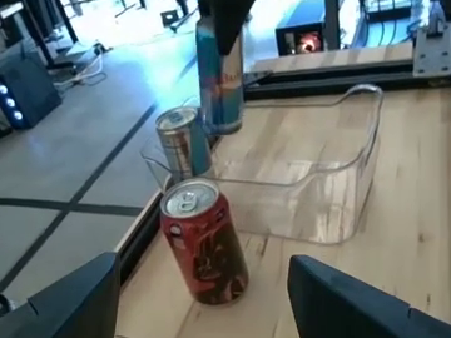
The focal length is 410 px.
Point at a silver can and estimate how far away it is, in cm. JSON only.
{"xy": [183, 138], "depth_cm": 45.7}
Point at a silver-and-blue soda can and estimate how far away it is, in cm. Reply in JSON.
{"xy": [219, 68], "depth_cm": 45.1}
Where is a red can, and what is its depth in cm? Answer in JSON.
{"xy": [197, 225], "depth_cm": 35.1}
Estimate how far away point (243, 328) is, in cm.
38.9
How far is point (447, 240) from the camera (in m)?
0.394
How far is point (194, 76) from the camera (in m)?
3.155
